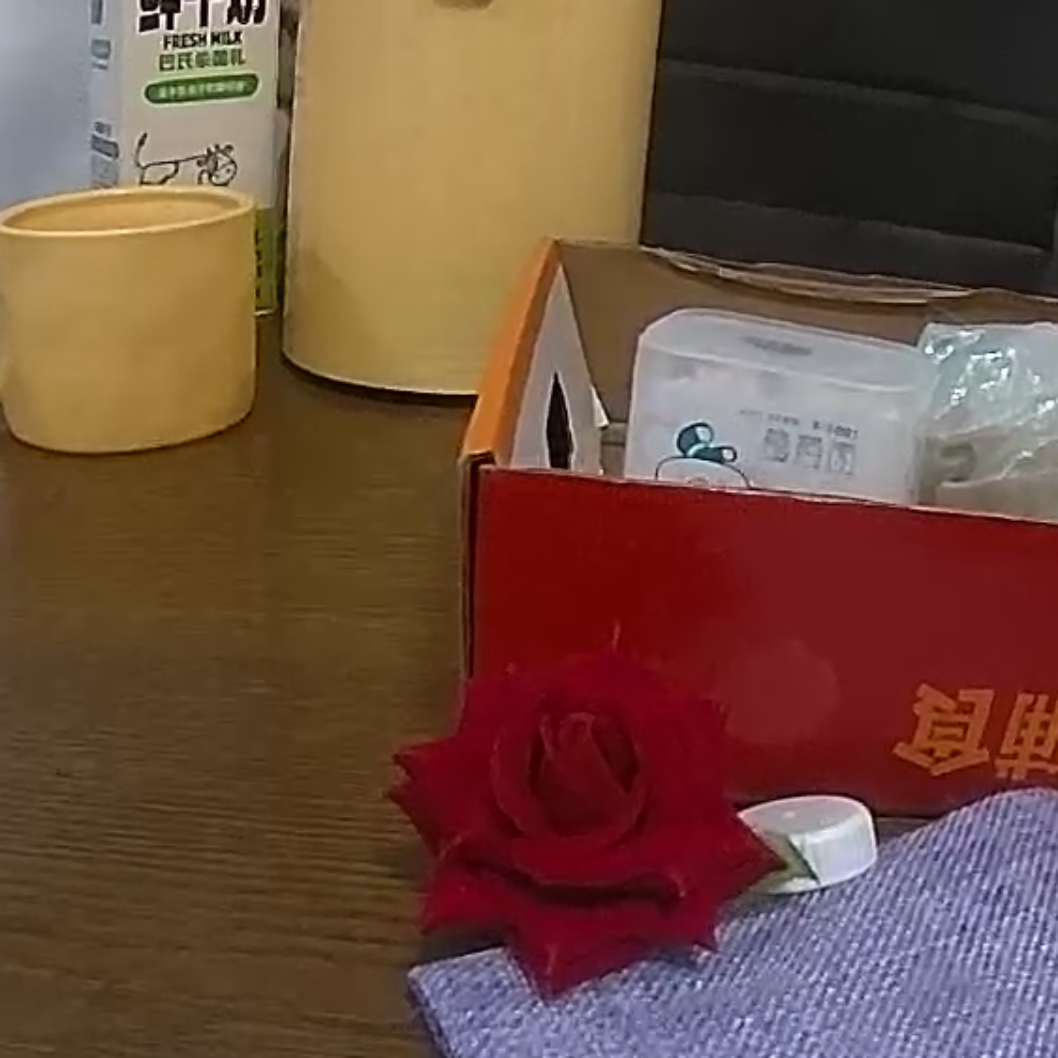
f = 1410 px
Prompt: How wide is the red rose at <574, 812>, for grasping purposes?
Response: 4.9 cm

Prompt: Camera-to-white container at <730, 397> range?
Response: 28.8 cm

Prompt: Length of the straight line joining the yellow jug at <480, 32> and the white container at <730, 397>?
Response: 23.9 cm

Prompt: Give me the range from the camera to the red rose at <574, 812>.
Response: 21.4 cm

Prompt: need distance the yellow mug at <124, 295> to the red rose at <574, 812>
Response: 29.7 cm

